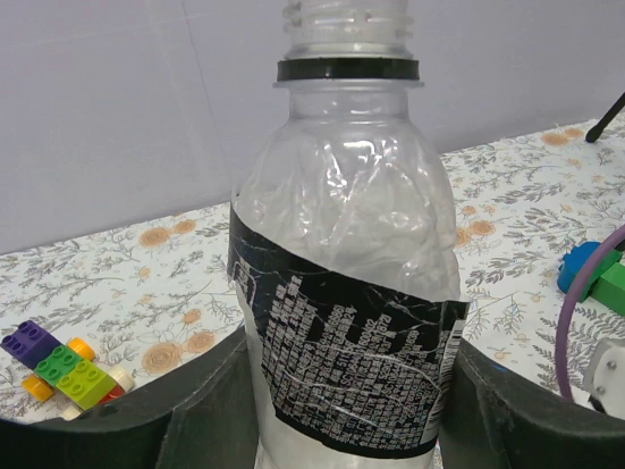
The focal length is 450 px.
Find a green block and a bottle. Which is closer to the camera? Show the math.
Green block: pixel (621, 286), depth: about 43.9 cm
Bottle: pixel (344, 203), depth: about 9.1 cm
Comparison: 9.1 < 43.9
Closer: bottle
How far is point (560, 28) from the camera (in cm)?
63.0
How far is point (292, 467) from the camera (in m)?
0.115
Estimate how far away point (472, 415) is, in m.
0.093
